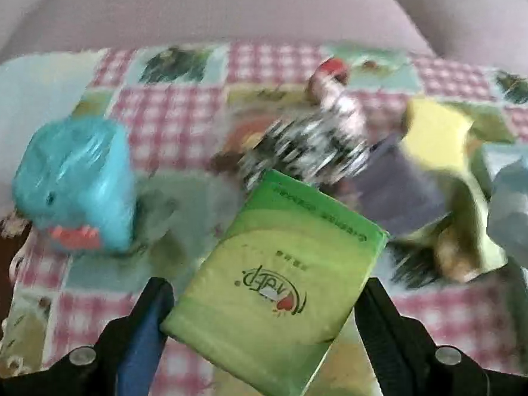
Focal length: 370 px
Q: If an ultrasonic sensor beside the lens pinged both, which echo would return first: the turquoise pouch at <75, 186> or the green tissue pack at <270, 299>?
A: The green tissue pack
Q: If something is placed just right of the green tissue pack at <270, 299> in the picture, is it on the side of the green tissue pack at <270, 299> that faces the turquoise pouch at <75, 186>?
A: No
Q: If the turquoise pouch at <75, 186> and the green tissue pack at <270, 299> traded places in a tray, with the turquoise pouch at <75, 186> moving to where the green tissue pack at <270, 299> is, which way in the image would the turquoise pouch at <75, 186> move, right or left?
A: Right
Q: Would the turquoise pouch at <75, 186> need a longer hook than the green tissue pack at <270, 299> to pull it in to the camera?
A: Yes
